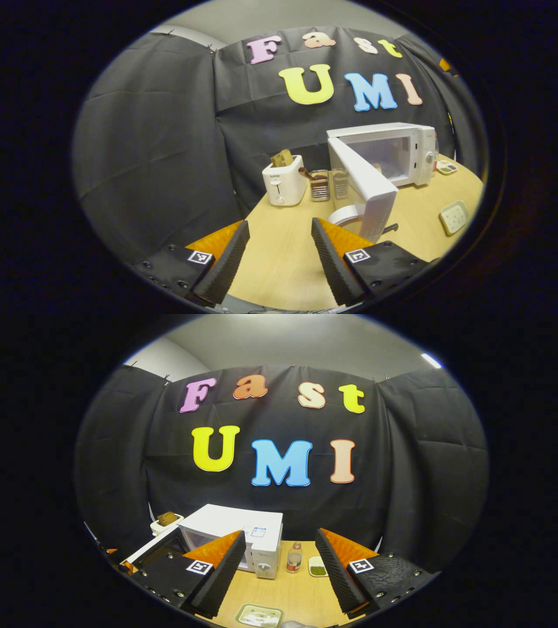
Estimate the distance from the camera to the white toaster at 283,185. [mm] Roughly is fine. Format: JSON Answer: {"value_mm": 509}
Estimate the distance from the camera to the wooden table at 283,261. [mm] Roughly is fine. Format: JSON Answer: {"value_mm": 263}
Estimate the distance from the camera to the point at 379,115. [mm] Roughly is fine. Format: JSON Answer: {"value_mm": 716}
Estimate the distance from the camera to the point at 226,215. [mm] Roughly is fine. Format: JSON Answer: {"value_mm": 804}
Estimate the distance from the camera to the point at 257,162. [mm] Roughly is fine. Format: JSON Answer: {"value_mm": 913}
